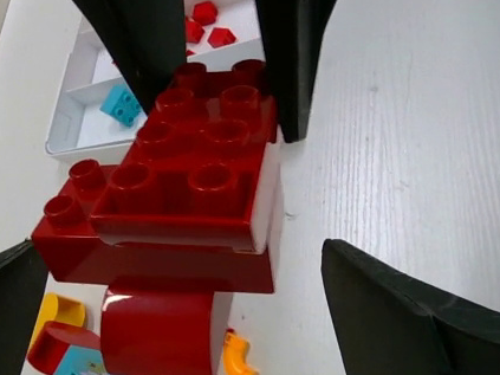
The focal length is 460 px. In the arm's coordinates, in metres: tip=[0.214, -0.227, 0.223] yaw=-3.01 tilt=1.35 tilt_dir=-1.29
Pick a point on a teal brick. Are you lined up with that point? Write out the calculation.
Teal brick: at (121, 104)
Spot straight below the gripper: (180, 249)
Gap right in the picture ≈ -0.196 m
Gap up in the picture ≈ 0.234 m
Picture right, in the arm's axes = (cos(yaw), sin(yaw)) = (cos(-3.01), sin(-3.01)) = (-0.991, -0.131)
Picture up, in the arm's axes = (-sin(yaw), cos(yaw)) = (0.131, -0.991)
Move = gap right × picture right + gap up × picture up = -0.196 × (-0.991, -0.131) + 0.234 × (0.131, -0.991) = (0.225, -0.206) m
New position = tip + move = (0.214, -0.227) + (0.225, -0.206) = (0.439, -0.433) m
Distance to move = √(0.225² + (-0.206)²) = 0.305 m
Lined up (within 0.02 m)? 0.305 ≥ 0.02, so no
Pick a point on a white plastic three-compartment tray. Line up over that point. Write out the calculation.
White plastic three-compartment tray: at (67, 114)
Spot straight below the gripper: (180, 249)
Gap right in the picture ≈ -0.282 m
Gap up in the picture ≈ 0.257 m
Picture right, in the arm's axes = (cos(yaw), sin(yaw)) = (cos(-3.01), sin(-3.01)) = (-0.991, -0.131)
Picture up, in the arm's axes = (-sin(yaw), cos(yaw)) = (0.131, -0.991)
Move = gap right × picture right + gap up × picture up = -0.282 × (-0.991, -0.131) + 0.257 × (0.131, -0.991) = (0.313, -0.218) m
New position = tip + move = (0.214, -0.227) + (0.313, -0.218) = (0.527, -0.445) m
Distance to move = √(0.313² + (-0.218)²) = 0.381 m
Lined up before the move (within 0.02 m)? 0.381 ≥ 0.02, so no
